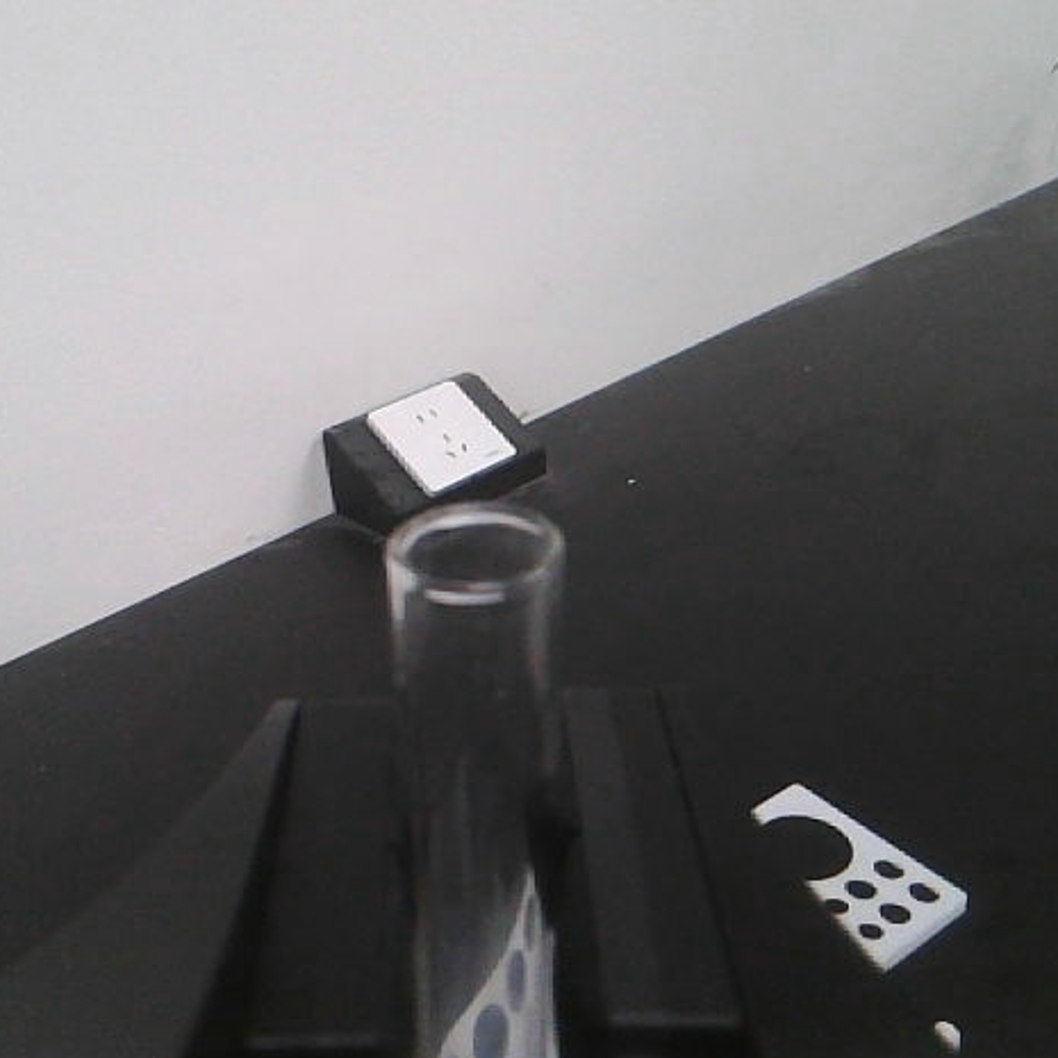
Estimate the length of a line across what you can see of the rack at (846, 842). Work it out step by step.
True span ≈ 6.9 cm
Endpoints: (797, 784), (928, 941)
Span in pixels = sqrt((928 - 797)^2 + (941 - 784)^2) = 204 px
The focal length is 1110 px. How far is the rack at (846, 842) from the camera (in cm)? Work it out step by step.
Distance = focal length * true span / span in pixels = 1110 * 6.9 / 204 = 37.5 cm
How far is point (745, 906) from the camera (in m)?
0.08
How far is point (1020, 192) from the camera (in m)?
1.44
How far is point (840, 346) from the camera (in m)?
1.04
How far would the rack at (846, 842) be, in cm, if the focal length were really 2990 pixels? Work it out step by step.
Distance = focal length * true span / span in pixels = 2990 * 6.9 / 204 = 101.1 cm
